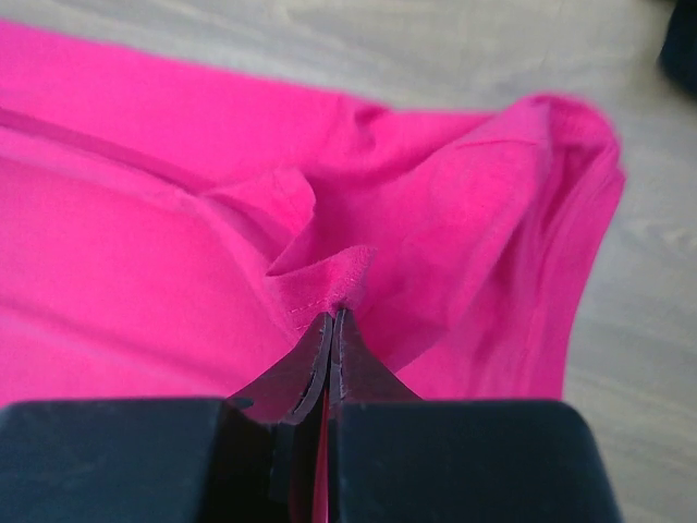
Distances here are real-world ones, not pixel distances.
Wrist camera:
Question: distance between the point at (138,32) and the point at (659,398)?
Answer: 39.4 cm.

Question: distance between the point at (150,107) and the point at (340,160)?
Answer: 13.4 cm.

Question: distance between the point at (395,129) and the point at (7,328)?
Answer: 31.8 cm.

